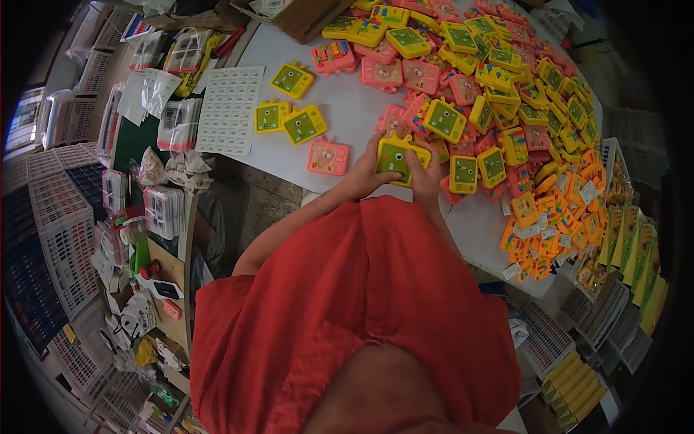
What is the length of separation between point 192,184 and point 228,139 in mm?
208

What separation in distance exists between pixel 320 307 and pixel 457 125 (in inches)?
20.61

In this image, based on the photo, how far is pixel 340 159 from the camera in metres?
0.570

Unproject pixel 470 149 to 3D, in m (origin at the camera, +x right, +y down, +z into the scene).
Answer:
(0.379, -0.219, 0.525)

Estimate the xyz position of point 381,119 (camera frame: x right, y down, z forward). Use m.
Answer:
(0.115, -0.281, 0.534)

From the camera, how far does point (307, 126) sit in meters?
0.536

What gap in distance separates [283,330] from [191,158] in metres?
0.692

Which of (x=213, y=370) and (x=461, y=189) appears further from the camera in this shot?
(x=461, y=189)

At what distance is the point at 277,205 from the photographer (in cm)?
138.9

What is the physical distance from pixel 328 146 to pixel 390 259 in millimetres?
408

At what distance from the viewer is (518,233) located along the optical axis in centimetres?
54.3

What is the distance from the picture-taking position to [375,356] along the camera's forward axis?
174mm

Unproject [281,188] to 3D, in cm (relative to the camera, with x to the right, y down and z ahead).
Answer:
(-35.4, -23.3, 135.3)

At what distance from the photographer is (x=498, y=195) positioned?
1.828ft

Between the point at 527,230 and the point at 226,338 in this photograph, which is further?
the point at 527,230

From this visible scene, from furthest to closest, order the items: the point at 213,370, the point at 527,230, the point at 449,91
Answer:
the point at 527,230, the point at 449,91, the point at 213,370

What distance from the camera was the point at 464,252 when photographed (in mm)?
657

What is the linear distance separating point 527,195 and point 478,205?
0.189 m

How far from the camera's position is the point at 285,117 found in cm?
51.0

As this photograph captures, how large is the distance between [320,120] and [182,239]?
2.205 feet

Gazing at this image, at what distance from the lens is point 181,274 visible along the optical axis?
75.0 centimetres

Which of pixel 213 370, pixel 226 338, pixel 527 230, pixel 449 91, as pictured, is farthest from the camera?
pixel 527 230

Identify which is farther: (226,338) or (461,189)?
(461,189)
